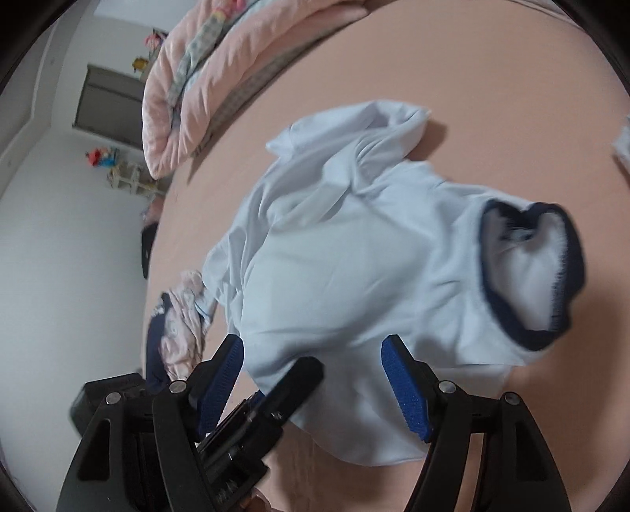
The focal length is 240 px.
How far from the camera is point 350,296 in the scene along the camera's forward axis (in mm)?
130

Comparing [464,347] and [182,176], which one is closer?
[464,347]

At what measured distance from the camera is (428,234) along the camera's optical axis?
0.123 metres

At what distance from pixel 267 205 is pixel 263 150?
0.252 metres

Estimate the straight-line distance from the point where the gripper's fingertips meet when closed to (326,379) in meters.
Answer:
0.027

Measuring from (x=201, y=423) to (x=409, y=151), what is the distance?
0.214 metres

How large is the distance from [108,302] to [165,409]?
2.305 metres

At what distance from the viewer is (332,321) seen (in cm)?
13.2

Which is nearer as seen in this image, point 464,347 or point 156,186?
point 464,347

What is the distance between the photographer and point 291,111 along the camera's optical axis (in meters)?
0.354

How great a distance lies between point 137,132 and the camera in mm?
1858

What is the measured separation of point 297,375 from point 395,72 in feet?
1.107

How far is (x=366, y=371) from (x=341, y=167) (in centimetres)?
14.1

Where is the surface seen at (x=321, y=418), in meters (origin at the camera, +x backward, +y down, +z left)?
(-0.129, 0.089, -0.005)

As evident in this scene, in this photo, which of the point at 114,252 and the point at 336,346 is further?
the point at 114,252

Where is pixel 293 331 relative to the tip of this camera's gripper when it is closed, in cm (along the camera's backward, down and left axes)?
(-0.7, -0.3, 1.3)

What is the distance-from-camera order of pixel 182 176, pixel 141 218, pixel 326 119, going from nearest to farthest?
1. pixel 326 119
2. pixel 182 176
3. pixel 141 218

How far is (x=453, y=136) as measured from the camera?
0.155 metres

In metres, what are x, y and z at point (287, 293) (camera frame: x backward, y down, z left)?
(-0.144, 0.012, 0.016)

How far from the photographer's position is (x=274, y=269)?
153mm

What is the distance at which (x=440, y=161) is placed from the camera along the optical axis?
160 mm

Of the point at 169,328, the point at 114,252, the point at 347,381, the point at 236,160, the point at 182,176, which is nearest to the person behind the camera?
the point at 347,381

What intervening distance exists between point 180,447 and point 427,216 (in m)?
0.150

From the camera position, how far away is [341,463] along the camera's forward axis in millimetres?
154

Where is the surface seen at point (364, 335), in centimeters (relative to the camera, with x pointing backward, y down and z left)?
(-13.7, 3.7, -2.9)

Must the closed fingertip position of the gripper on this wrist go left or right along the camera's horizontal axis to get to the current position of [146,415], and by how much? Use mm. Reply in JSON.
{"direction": "left", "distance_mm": 61}

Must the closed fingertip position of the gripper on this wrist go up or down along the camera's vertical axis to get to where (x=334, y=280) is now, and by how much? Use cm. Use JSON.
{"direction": "up", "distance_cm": 3.2}
